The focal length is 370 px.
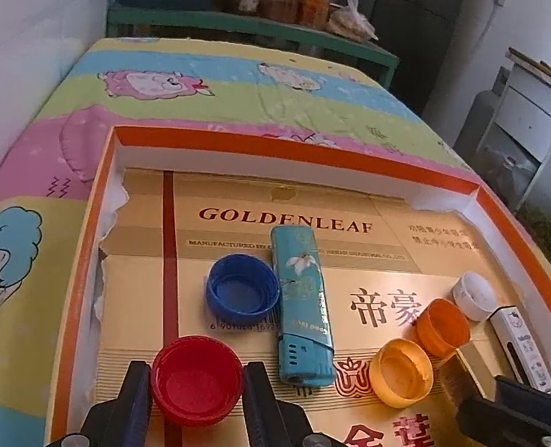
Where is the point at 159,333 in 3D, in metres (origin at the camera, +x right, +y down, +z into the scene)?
(-0.046, 0.044, 0.141)

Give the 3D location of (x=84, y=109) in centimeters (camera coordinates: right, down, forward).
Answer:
(-16.4, -10.8, 29.4)

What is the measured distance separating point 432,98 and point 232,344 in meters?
2.530

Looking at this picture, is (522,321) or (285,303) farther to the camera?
(522,321)

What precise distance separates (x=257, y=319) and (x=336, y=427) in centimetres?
5.6

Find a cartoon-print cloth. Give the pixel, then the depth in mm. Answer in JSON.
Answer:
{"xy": [207, 85], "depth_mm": 404}

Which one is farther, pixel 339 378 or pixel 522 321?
pixel 522 321

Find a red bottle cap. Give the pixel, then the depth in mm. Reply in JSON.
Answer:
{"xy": [198, 388], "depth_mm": 112}

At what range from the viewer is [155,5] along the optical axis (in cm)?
81.1

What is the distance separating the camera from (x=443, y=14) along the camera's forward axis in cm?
182.2

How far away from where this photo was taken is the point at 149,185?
22.3cm

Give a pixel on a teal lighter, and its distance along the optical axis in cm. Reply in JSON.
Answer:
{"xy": [301, 303], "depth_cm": 15.9}

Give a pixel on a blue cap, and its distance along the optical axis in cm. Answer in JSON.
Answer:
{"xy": [242, 286], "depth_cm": 16.0}

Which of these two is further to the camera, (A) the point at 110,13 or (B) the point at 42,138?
(A) the point at 110,13

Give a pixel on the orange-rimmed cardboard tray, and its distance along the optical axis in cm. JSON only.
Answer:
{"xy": [285, 149], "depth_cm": 25.0}

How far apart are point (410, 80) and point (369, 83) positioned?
67.45 inches

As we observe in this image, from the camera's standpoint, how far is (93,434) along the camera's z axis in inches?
2.66

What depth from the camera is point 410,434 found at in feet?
0.458

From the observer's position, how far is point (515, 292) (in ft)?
0.815

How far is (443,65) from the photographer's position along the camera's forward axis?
213.6cm

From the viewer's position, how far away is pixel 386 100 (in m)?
0.568

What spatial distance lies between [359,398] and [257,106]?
30.9 centimetres
